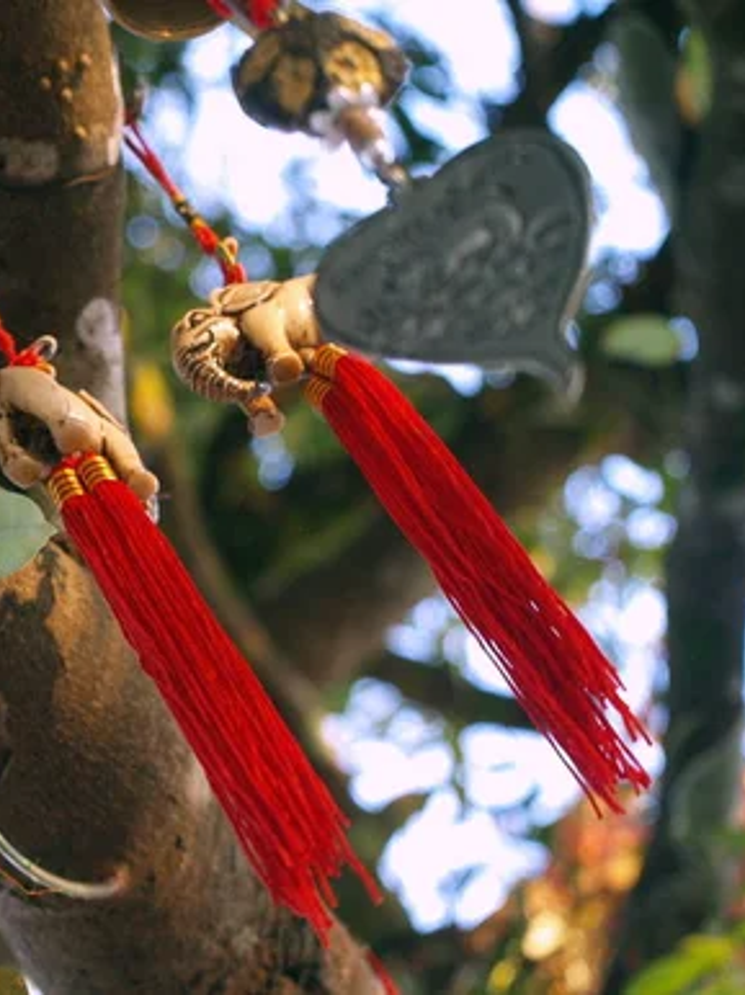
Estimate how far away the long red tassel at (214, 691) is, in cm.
87.1
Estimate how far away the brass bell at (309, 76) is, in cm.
85.3
